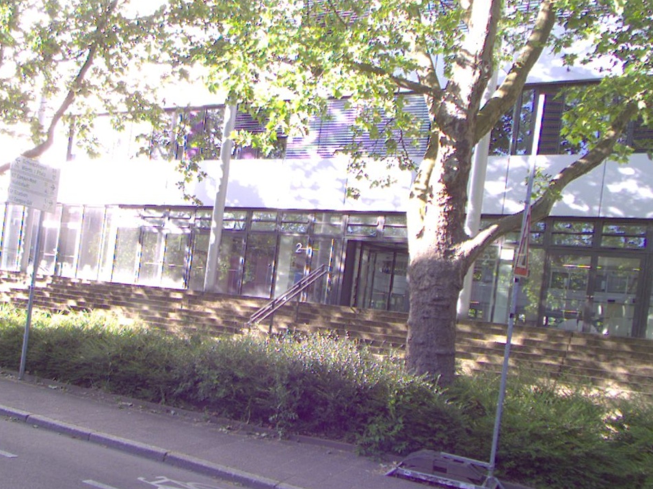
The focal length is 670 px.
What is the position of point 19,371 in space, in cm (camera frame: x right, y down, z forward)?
(-529, 208, 1092)

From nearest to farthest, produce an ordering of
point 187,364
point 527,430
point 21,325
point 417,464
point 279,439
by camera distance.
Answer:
point 417,464 < point 527,430 < point 279,439 < point 187,364 < point 21,325

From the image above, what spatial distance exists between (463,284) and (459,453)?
83.2 inches

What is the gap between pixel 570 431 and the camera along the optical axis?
7.95 m

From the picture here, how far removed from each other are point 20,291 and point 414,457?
57.9ft

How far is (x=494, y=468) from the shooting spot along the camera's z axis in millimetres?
7326

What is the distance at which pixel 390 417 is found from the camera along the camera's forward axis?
325 inches

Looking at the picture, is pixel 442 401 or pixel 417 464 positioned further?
pixel 442 401

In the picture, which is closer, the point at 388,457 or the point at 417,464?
the point at 417,464

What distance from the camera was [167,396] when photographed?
32.3ft

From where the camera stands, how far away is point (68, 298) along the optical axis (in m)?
20.4

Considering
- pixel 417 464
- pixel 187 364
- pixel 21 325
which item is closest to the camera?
pixel 417 464

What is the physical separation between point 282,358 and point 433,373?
6.46ft

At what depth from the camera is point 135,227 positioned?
26751mm

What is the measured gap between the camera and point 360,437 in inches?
324

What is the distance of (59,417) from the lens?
8161 millimetres

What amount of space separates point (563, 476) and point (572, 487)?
0.15 metres

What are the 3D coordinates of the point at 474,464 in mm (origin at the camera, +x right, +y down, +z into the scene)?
(1587, 2290, 7403)

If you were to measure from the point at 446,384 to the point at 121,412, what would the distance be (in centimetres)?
440

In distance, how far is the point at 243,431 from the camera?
29.2ft

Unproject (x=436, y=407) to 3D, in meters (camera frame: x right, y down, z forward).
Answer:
(1.28, 1.86, 8.10)

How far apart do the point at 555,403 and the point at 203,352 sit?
458cm

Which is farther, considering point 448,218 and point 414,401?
point 448,218
